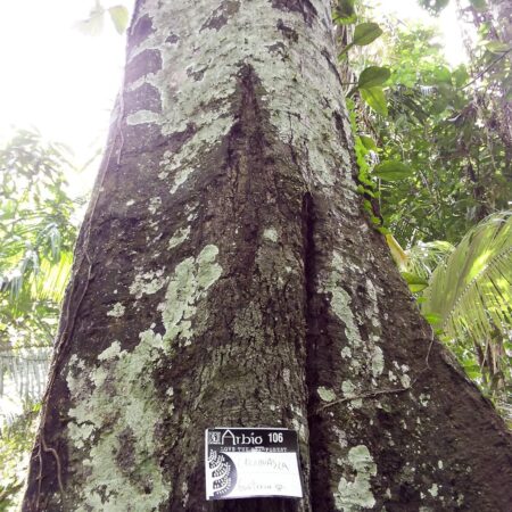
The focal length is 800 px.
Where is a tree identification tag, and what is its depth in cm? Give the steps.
Location: (252, 463)
Endpoints: (205, 461), (297, 464)
Span in pixels = sqrt((297 - 205)**2 + (464 - 461)**2) = 92 px
Actual span ~ 10.9 cm
Distance from the camera = focal length * actual span / span in pixels = 800 * 10.9 / 92 = 94.8 cm
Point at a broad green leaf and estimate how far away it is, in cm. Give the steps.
Location: (391, 171)
Endpoints: (373, 171), (412, 171)
Span in pixels = 412 - 373 = 39 px
Actual span ~ 7.6 cm
Distance from the camera = focal length * actual span / span in pixels = 800 * 7.6 / 39 = 155.9 cm
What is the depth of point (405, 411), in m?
1.085
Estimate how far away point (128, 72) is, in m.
1.541
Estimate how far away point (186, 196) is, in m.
1.253
